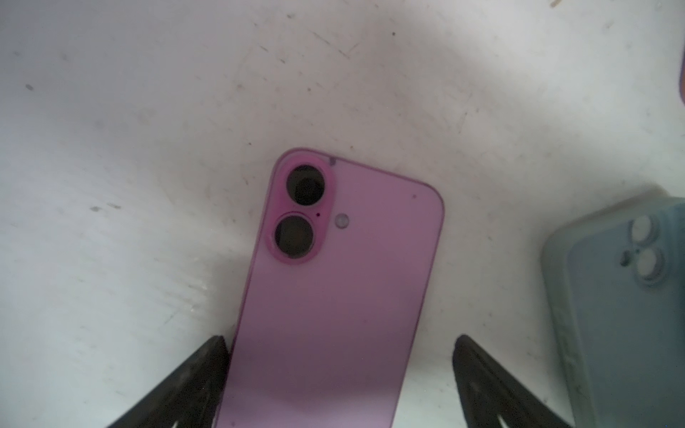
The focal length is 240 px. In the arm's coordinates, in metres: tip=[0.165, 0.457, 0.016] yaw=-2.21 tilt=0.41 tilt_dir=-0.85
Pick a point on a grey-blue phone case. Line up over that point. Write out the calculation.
Grey-blue phone case: at (623, 315)
Spot straight below the gripper: (337, 340)
Error right in the image ~ 0.146 m
Error up in the image ~ -0.001 m
Image right, in the arm's axes = (cos(yaw), sin(yaw)) = (cos(-2.21), sin(-2.21)) = (-0.597, -0.803)
Image up, in the arm's axes = (-sin(yaw), cos(yaw)) = (0.803, -0.597)
Move = error right * image right + error up * image up = 0.146 * (-0.597, -0.803) + (-0.001) * (0.803, -0.597) = (-0.088, -0.117) m
Goal = tip + move = (0.165, 0.457) + (-0.088, -0.117) = (0.077, 0.340) m
Length of the move = sqrt((-0.088)**2 + (-0.117)**2) = 0.146 m
Lined up before the move (within 0.02 m)? 0.146 >= 0.02, so no
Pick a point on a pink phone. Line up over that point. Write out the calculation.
Pink phone: at (334, 296)
Spot straight below the gripper: (337, 340)
Error right in the image ~ -0.002 m
Error up in the image ~ 0.017 m
Image right, in the arm's axes = (cos(yaw), sin(yaw)) = (cos(-2.21), sin(-2.21)) = (-0.597, -0.803)
Image up, in the arm's axes = (-sin(yaw), cos(yaw)) = (0.803, -0.597)
Move = error right * image right + error up * image up = -0.002 * (-0.597, -0.803) + 0.017 * (0.803, -0.597) = (0.015, -0.009) m
Goal = tip + move = (0.165, 0.457) + (0.015, -0.009) = (0.180, 0.448) m
Length of the move = sqrt(0.015**2 + (-0.009)**2) = 0.017 m
Lined up before the move (within 0.02 m)? 0.017 < 0.02, so yes
